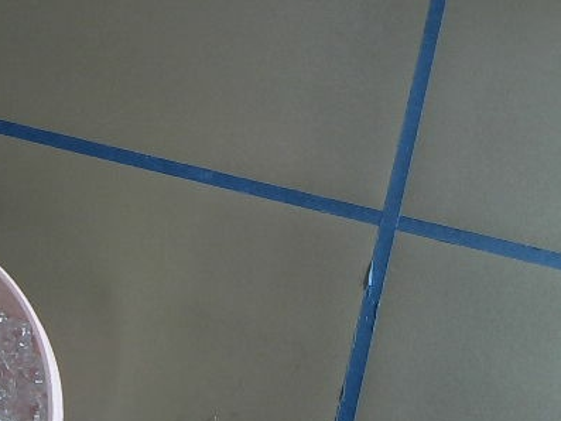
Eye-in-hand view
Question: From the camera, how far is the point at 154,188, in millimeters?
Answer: 421 millimeters

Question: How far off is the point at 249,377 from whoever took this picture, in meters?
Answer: 0.384 meters

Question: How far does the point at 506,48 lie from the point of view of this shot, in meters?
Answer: 0.456 meters

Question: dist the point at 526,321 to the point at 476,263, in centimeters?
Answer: 4.4 centimeters

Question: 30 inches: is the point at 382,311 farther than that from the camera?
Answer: No

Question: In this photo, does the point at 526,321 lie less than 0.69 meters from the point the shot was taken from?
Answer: Yes

